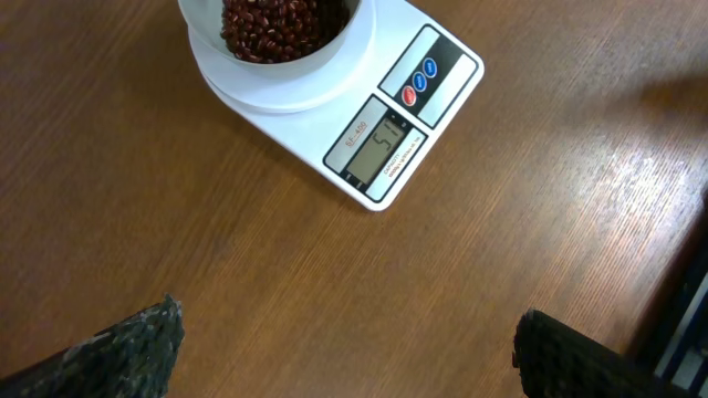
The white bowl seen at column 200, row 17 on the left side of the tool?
Yes
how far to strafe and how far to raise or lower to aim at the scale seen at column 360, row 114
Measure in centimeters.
Right 0.4 cm, up 0.9 cm
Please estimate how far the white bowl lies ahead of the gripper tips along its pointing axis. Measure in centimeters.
Approximately 19.9 cm
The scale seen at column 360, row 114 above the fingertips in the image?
Yes
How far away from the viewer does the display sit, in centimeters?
Approximately 28.2 cm
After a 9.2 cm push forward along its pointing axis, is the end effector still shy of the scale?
Yes
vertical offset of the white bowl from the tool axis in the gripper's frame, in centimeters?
Up 7.7 cm
